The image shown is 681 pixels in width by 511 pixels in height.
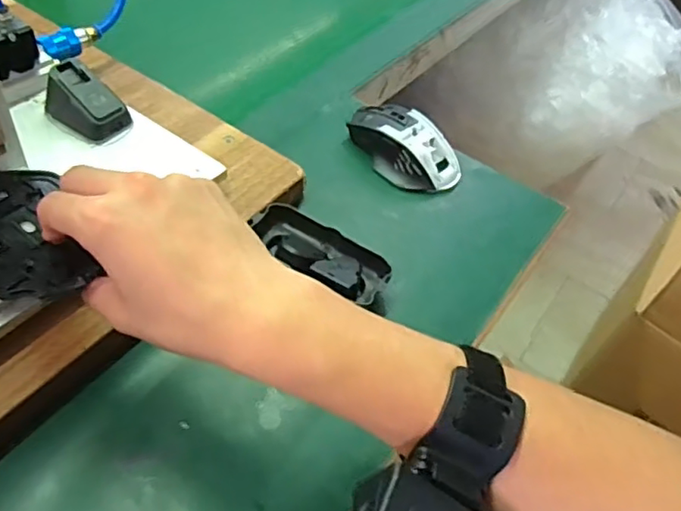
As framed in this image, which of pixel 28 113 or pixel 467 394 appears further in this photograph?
pixel 28 113

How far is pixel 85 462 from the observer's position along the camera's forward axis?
1.190 feet

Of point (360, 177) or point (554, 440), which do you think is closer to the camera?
point (554, 440)

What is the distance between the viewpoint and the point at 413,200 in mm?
543

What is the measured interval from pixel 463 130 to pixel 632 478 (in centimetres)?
108.7

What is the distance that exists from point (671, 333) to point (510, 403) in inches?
28.85

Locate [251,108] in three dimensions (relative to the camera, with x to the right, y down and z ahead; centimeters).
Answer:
(-9.7, -15.9, 63.9)

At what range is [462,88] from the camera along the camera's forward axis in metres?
1.267

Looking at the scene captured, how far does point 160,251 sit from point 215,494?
167 millimetres

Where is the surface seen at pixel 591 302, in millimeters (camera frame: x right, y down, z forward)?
(579, 104, 1474)

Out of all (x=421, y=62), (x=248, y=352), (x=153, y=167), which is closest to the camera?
(x=248, y=352)

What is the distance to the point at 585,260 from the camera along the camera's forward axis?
154.1 cm

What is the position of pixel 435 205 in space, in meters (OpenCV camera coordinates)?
(0.081, -0.046, 0.541)

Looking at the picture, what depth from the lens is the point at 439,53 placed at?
77.0 cm

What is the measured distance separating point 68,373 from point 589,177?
1.595 meters

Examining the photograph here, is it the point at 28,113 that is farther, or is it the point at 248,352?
the point at 28,113

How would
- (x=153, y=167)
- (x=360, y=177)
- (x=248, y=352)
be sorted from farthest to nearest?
(x=360, y=177) → (x=153, y=167) → (x=248, y=352)

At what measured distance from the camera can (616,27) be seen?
48.60 inches

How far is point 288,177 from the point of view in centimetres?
50.0

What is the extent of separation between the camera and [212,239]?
0.289m

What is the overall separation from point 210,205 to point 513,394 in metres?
0.170

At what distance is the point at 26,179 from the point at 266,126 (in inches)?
10.89

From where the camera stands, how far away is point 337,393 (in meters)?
0.281
